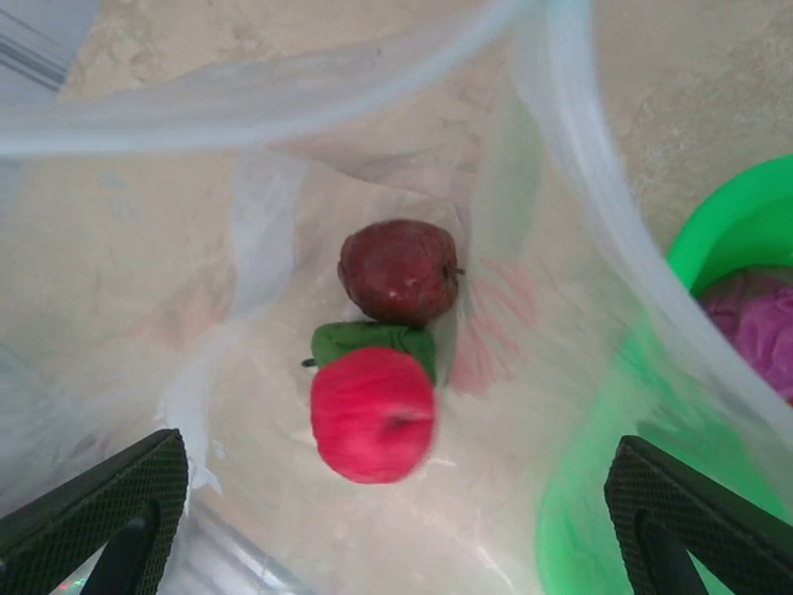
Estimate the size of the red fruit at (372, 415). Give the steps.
Real size: about 7.0 cm
Endpoints: (372, 347), (372, 482)
Size in the image = 482 - 347 = 135 px
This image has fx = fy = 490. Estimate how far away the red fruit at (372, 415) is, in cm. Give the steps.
Distance = focal length * real size / size in the image = 490 * 7.0 / 135 = 25.4 cm
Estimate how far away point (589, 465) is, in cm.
23.6
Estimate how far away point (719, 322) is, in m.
0.263
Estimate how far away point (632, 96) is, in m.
0.332
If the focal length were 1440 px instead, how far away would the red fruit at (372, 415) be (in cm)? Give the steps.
Distance = focal length * real size / size in the image = 1440 * 7.0 / 135 = 74.7 cm
